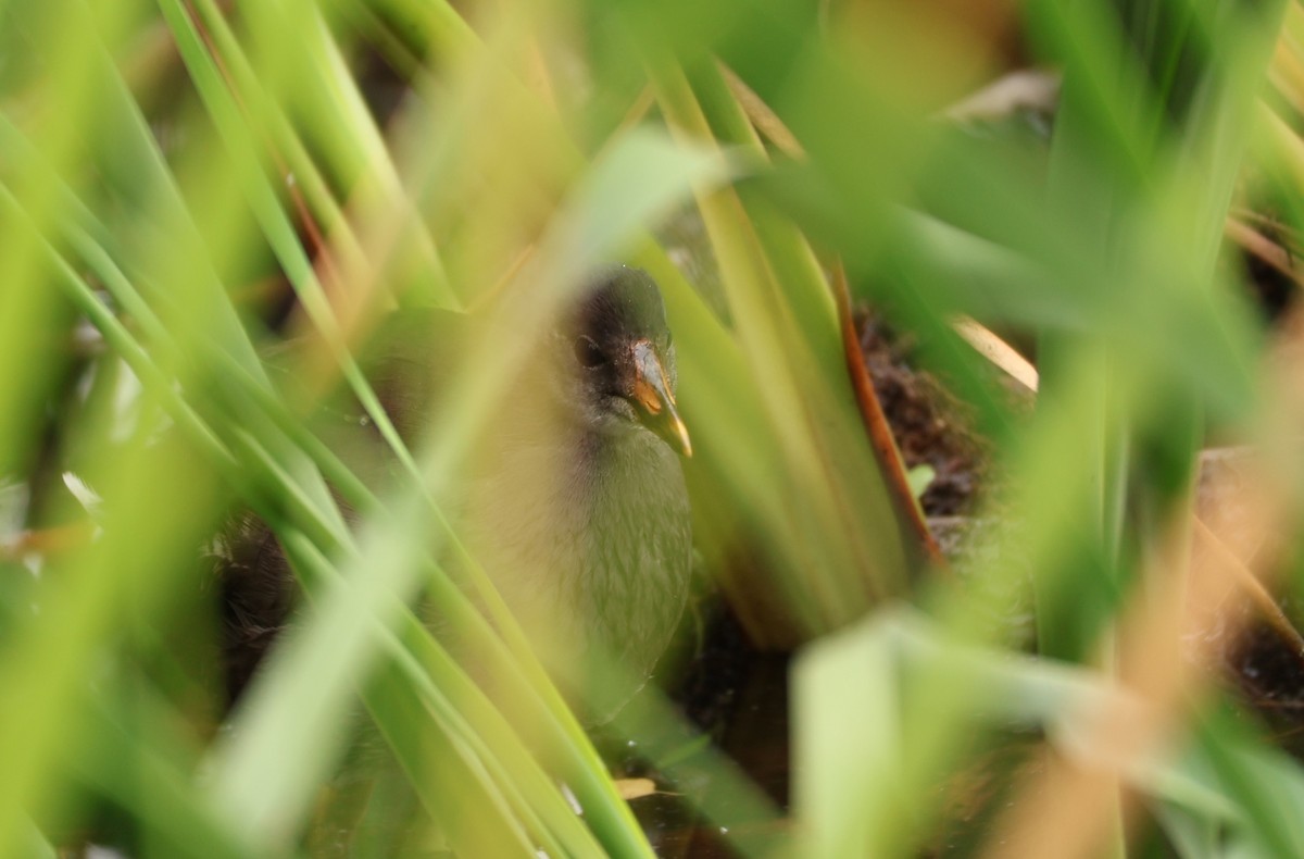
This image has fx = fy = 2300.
camera to the bird @ 526,488 distance pls
Report lengths in centimetres. 50.9
Between the point at 863,426 and the point at 9,334, which is nearer the lens? point at 9,334
Along the viewing direction, how far away is the point at 804,376 in centimetres? 52.4
Compute the depth of the point at 599,624 in camera coordinates. Report lengths in centimetres. 51.2
